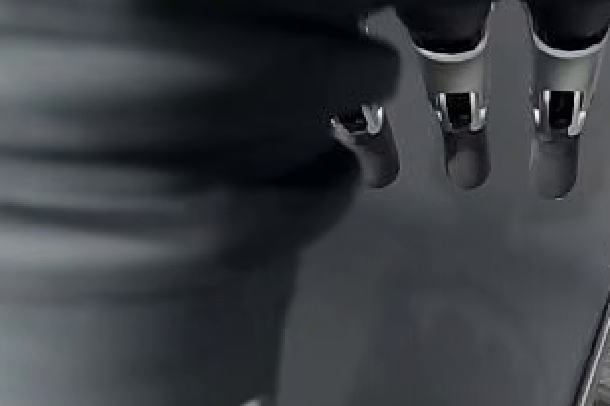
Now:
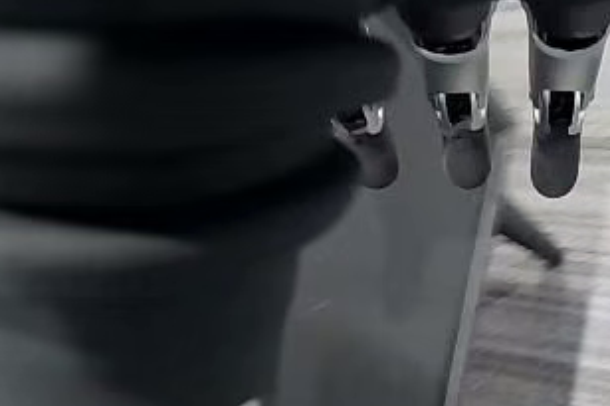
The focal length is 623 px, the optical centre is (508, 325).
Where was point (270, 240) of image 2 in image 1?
on the gripper
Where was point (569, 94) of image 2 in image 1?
on the gripper
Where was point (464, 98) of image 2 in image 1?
on the gripper
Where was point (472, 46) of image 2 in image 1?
on the gripper
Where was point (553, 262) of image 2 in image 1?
out of view
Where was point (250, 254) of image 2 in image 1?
on the gripper
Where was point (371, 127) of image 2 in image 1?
on the gripper
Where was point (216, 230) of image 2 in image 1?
on the gripper
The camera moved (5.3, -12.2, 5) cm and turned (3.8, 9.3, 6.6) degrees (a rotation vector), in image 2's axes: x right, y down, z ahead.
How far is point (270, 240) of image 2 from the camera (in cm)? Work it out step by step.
In image 1: it moves with the camera, so can't triangulate
Depth by eye ≈ 6.9 cm
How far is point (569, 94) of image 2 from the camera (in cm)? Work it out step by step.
In image 1: it moves with the camera, so can't triangulate
Depth by eye ≈ 14.8 cm
